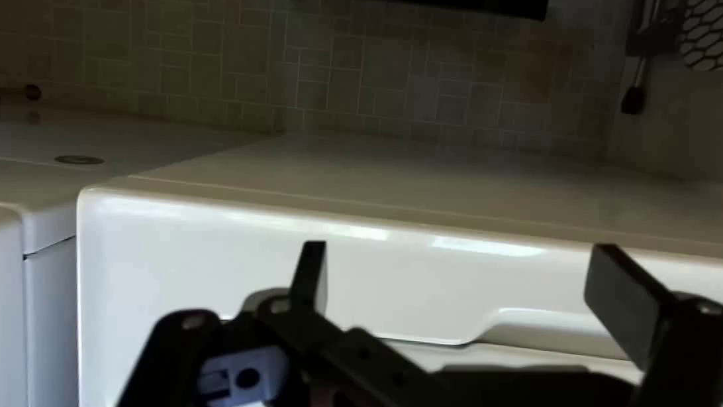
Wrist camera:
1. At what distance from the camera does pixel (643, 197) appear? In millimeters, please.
542
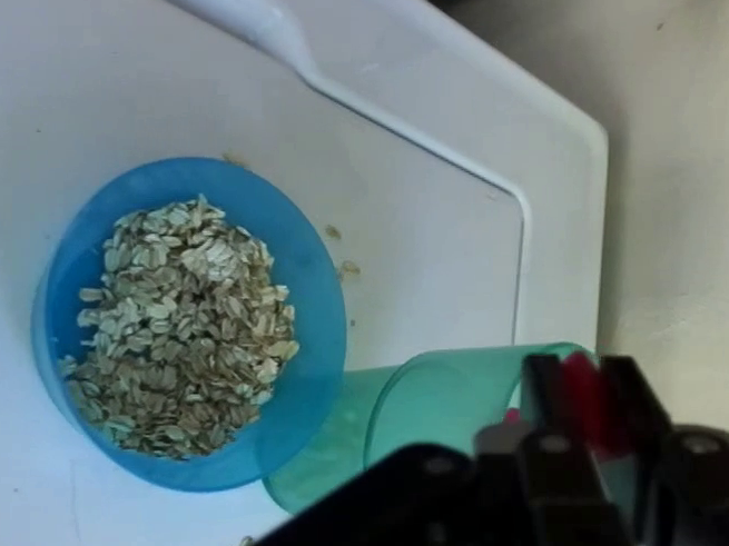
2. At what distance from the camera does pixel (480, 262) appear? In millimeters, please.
474
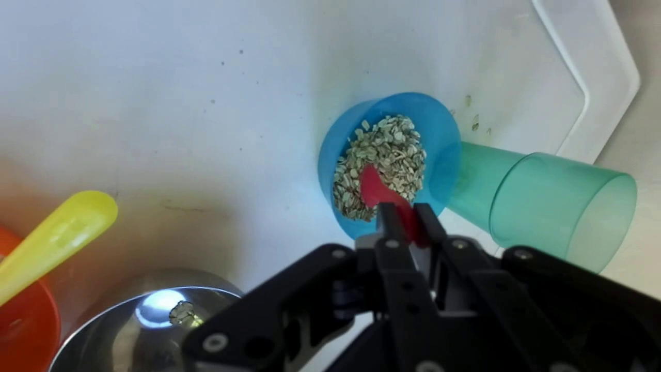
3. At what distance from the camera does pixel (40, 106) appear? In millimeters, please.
205
